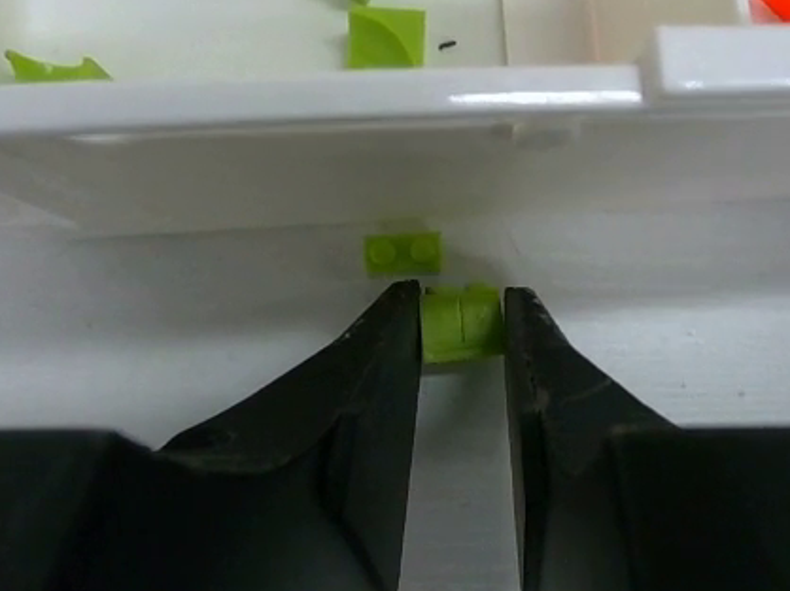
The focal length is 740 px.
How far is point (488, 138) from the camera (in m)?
0.087
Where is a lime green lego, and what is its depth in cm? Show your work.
Location: (458, 321)
Edge pixels: (459, 288), (464, 362)
Size in the image = √((464 - 459)² + (362 - 288)²) = 74 px
True size ≈ 1.5 cm
Distance from the camera = focal length · true size / size in the image = 740 · 1.5 / 74 = 15.0 cm
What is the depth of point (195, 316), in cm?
14.9
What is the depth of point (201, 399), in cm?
14.7
